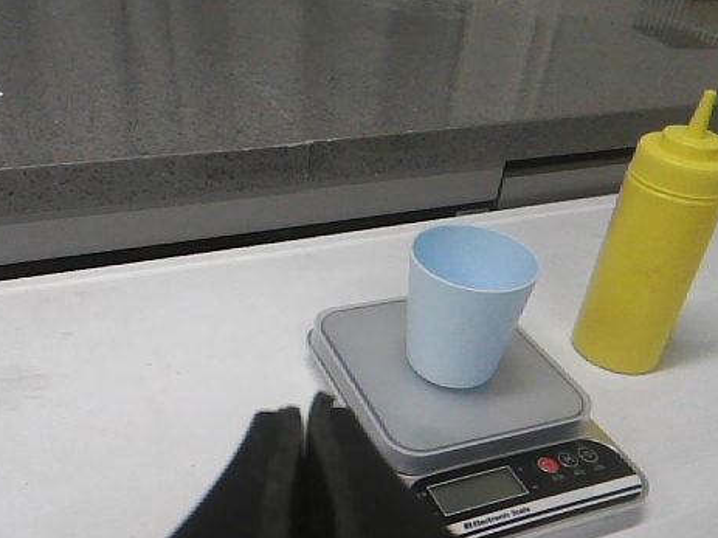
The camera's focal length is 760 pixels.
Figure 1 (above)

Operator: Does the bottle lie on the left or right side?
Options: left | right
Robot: right
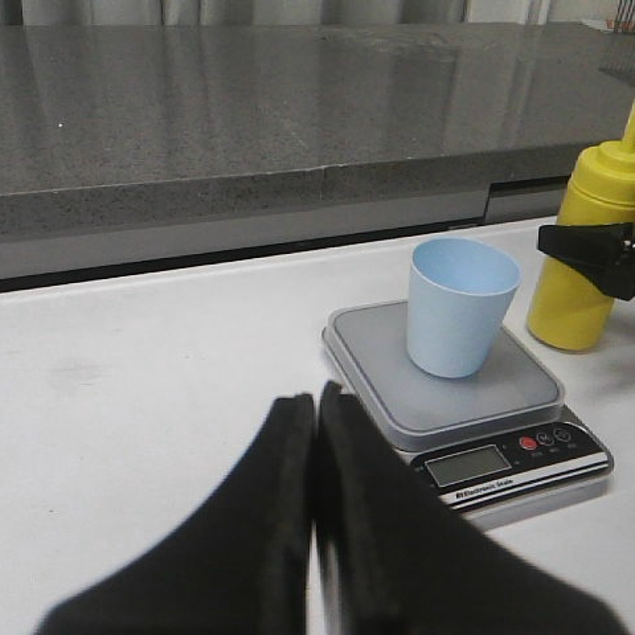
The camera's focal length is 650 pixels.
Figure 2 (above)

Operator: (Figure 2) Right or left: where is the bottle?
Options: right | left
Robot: right
